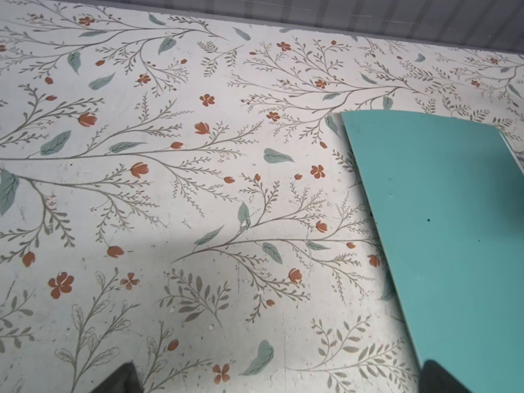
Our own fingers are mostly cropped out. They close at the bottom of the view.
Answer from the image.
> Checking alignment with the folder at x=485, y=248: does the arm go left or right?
Right
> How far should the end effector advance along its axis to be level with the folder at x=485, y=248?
178 millimeters
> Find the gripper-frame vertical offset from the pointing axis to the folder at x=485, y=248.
Down by 68 millimeters
